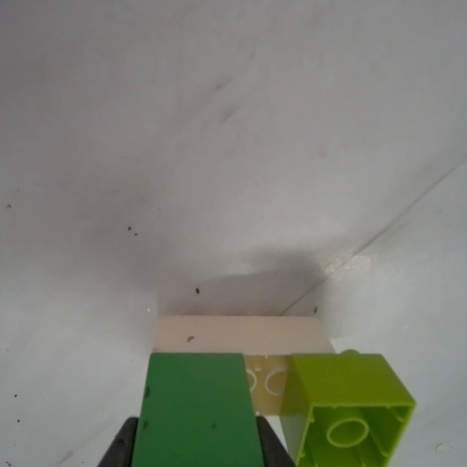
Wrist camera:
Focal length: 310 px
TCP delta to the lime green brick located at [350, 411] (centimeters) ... right: 5, up: 1, forward: 0
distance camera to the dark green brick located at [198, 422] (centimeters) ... 8
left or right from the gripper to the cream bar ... right
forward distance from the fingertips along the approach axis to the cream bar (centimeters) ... 3
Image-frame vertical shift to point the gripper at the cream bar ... up
